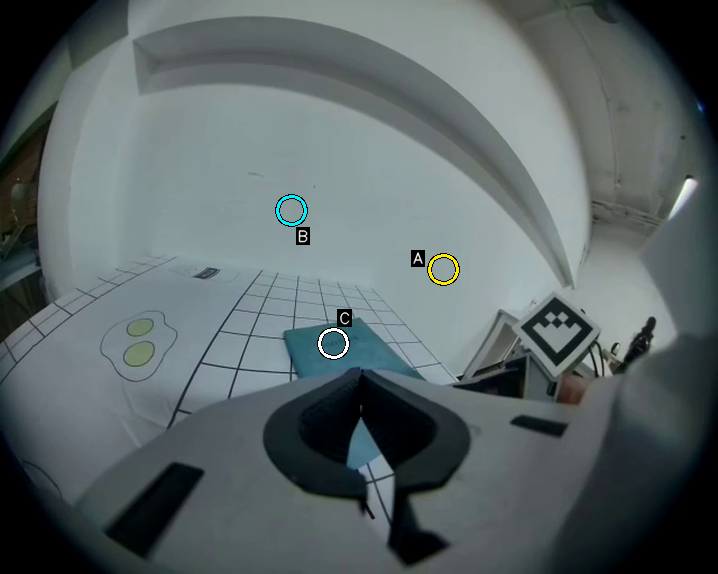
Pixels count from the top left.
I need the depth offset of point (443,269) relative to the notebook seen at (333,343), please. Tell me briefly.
474 mm behind.
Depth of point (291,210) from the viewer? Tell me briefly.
Roughly 458 mm.
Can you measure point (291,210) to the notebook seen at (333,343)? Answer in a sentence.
I get 409 mm.
